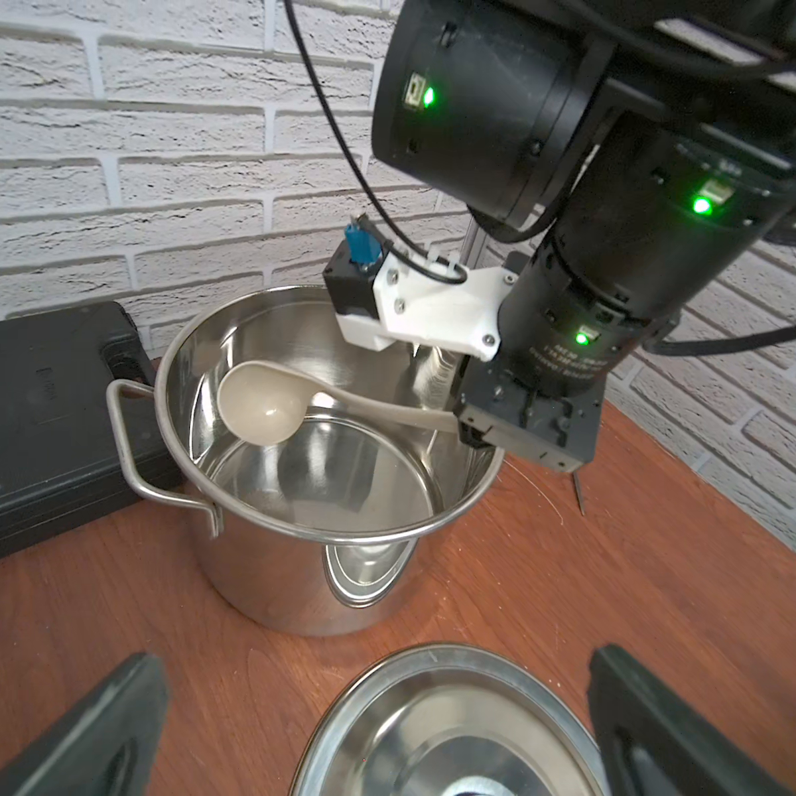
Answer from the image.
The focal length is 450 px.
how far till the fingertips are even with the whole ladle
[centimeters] 26.6 cm.
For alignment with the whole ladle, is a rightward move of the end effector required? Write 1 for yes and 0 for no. 0
